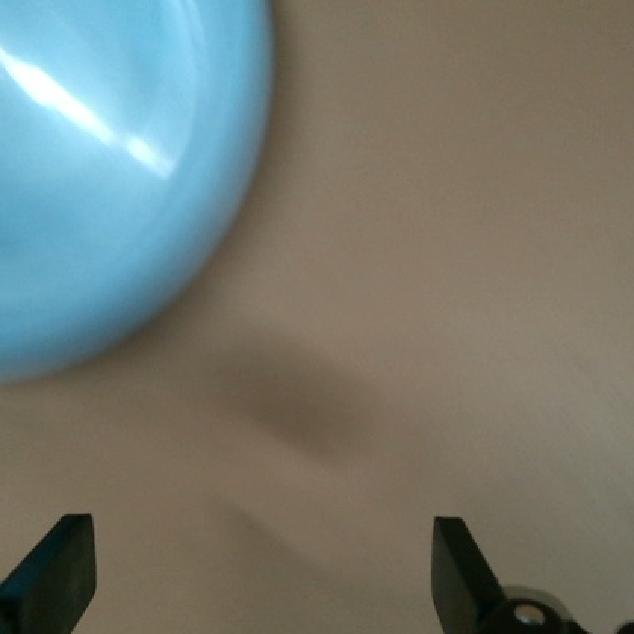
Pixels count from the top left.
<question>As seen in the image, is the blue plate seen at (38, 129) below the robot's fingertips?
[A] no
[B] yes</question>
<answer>[A]</answer>
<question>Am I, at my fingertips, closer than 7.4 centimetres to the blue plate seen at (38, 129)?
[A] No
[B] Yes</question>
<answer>[A]</answer>
